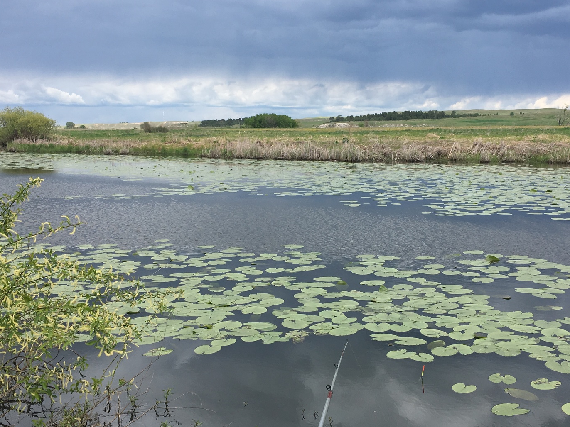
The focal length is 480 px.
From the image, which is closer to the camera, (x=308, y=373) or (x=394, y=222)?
(x=308, y=373)

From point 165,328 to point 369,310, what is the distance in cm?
237

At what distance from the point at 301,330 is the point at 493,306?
96.1 inches

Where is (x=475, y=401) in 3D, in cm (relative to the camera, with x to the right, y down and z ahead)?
(160, 158, 389)

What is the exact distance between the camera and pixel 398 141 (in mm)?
32702

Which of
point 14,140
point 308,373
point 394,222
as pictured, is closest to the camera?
point 308,373

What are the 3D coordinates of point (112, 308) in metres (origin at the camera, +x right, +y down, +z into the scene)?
(-2.03, 1.13, 5.83)

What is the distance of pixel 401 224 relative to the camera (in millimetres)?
10621

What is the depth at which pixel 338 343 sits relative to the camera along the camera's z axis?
499 centimetres

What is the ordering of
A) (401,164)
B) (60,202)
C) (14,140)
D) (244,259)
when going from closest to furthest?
(244,259) < (60,202) < (401,164) < (14,140)

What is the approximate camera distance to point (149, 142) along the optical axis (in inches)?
1564

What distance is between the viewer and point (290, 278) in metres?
6.96

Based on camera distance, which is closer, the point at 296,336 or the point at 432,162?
the point at 296,336

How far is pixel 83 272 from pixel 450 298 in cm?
438

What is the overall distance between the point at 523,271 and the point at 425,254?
64.5 inches

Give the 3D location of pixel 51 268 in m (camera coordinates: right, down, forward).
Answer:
(-1.49, 0.35, 3.19)

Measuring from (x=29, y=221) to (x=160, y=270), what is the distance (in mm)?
5535

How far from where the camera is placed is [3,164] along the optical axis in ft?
92.0

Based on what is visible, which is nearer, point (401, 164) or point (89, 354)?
point (89, 354)

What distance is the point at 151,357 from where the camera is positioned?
4.82 meters

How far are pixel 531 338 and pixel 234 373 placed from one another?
10.1ft

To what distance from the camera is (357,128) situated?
7426 centimetres

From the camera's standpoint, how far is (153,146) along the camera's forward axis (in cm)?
3646
